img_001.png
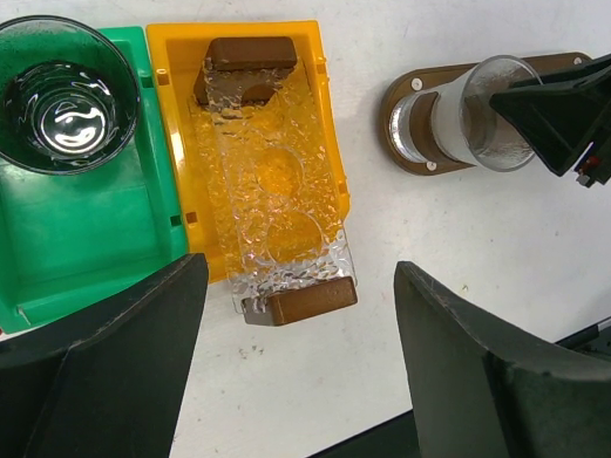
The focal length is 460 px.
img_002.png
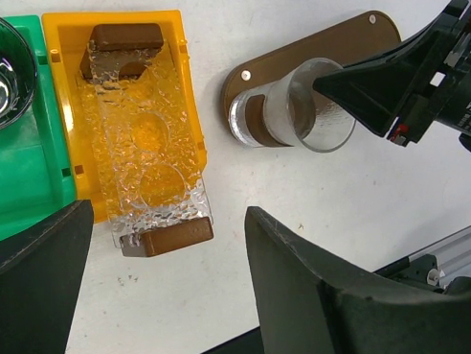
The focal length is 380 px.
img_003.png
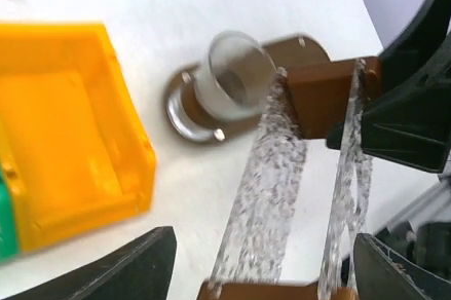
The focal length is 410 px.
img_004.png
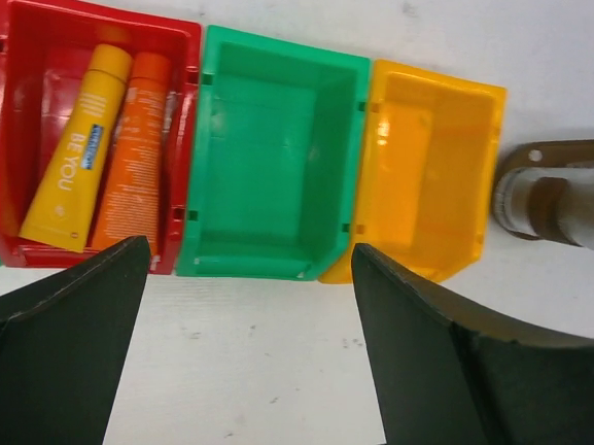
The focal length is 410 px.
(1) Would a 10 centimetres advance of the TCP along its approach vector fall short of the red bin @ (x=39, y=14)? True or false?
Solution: true
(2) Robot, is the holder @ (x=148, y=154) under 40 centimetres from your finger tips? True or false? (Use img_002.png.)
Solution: true
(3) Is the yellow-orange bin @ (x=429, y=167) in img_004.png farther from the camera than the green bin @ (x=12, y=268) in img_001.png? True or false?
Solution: true
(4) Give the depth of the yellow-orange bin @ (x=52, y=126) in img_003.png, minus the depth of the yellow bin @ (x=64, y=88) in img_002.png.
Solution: 10.1 centimetres
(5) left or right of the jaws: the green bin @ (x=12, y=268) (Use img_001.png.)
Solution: left
